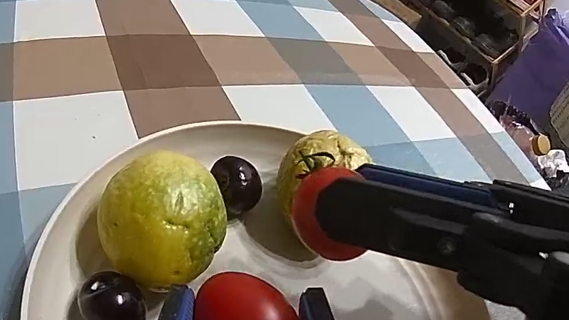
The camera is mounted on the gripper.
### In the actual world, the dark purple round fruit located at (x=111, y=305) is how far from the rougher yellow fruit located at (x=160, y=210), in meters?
0.041 m.

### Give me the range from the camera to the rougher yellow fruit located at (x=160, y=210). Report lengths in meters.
0.154 m.

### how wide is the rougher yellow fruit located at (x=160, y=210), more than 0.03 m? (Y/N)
Y.

